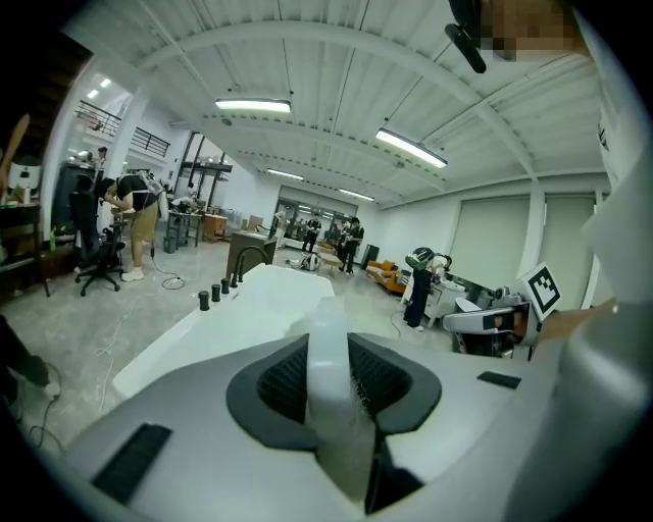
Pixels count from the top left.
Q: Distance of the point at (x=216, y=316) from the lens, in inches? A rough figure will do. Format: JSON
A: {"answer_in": 24}
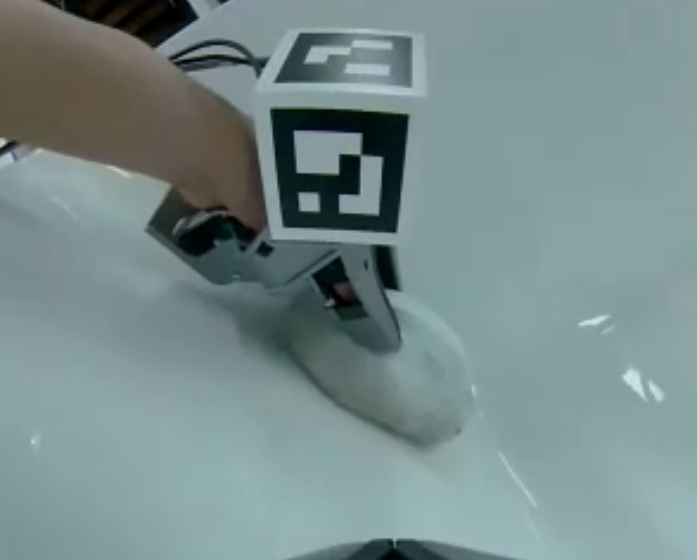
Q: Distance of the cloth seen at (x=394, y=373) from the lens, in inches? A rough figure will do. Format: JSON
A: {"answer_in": 10}
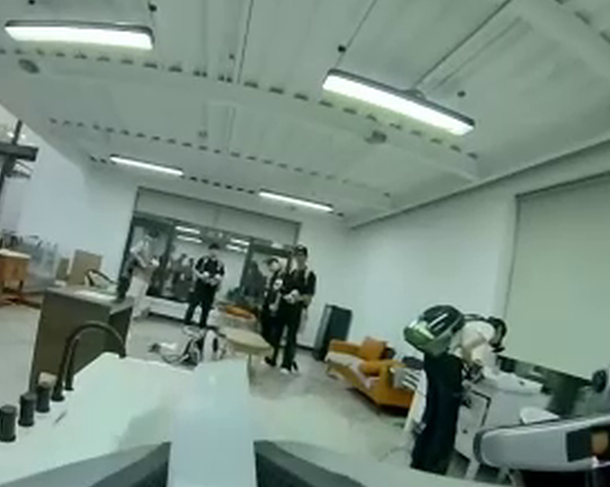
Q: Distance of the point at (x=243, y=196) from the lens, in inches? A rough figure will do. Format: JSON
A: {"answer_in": 204}
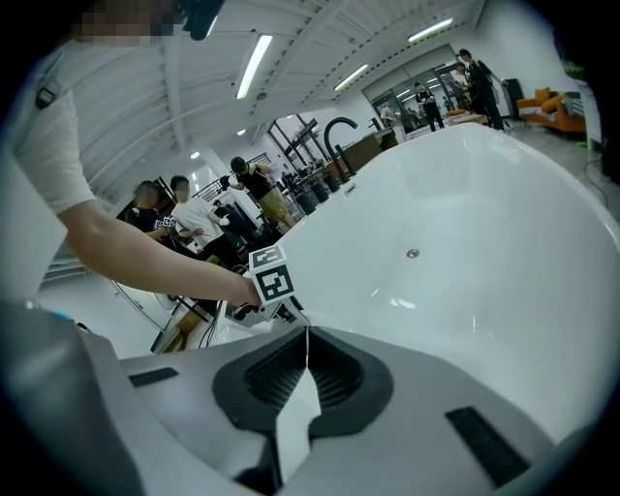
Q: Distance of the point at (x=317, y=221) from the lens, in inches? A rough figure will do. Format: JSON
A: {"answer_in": 22}
